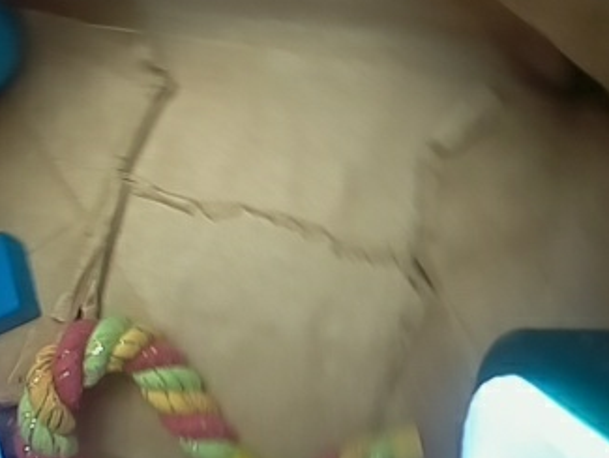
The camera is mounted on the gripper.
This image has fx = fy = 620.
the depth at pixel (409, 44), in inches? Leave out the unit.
8.9
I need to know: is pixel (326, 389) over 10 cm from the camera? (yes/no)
Yes
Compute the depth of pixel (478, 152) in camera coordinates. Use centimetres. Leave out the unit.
22.4
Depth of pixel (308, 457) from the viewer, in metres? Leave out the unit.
0.214
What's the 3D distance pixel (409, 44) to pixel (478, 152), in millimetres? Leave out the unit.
46
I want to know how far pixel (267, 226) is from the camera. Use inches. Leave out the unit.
8.6
